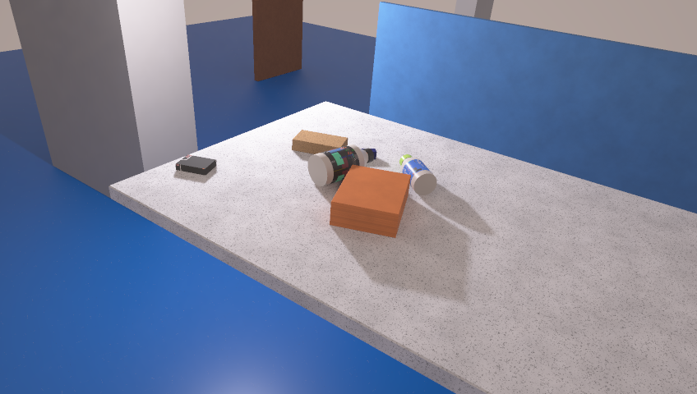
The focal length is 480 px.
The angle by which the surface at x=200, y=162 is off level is 0 degrees.
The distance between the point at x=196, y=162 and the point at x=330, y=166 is 271 mm.
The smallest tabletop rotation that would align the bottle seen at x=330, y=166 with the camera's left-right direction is 40 degrees.
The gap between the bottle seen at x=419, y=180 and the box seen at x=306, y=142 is 131 mm.
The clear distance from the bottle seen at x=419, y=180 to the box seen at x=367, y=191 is 8 mm.
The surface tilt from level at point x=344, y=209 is 90 degrees.
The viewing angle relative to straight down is 60 degrees.
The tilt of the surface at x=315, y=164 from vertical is 0 degrees.
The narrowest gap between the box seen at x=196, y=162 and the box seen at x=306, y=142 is 173 mm.
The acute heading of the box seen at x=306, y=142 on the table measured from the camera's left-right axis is 15 degrees.
